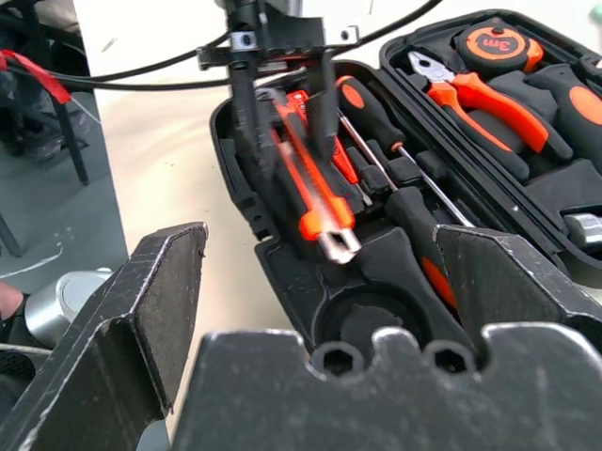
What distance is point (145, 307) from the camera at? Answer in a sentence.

The photo places point (145, 307) at a depth of 2.4 in.

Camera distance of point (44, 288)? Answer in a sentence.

The photo places point (44, 288) at a depth of 15.2 in.

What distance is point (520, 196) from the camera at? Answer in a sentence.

In this image, the depth of point (520, 196) is roughly 8.6 in.

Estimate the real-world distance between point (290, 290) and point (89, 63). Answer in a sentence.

Point (290, 290) and point (89, 63) sit about 14.7 in from each other.

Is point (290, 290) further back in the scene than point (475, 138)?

No.

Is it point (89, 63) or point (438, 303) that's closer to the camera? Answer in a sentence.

When point (89, 63) and point (438, 303) are compared by distance to the camera, the closer is point (438, 303).

